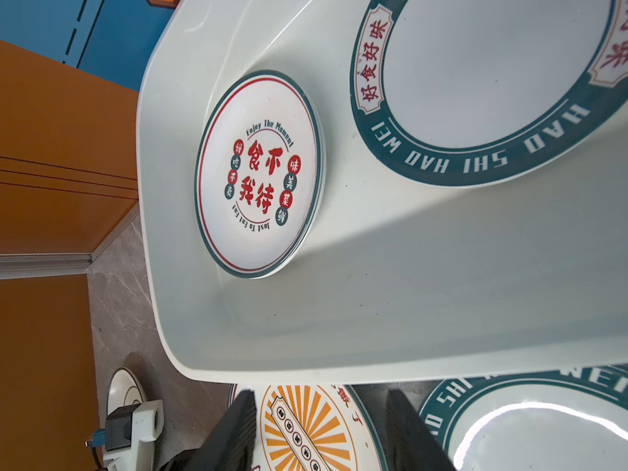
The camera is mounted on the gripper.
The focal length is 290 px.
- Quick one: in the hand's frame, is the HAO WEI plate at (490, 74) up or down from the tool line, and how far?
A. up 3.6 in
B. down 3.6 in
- A.
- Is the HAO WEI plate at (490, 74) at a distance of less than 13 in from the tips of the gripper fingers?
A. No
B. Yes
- B.
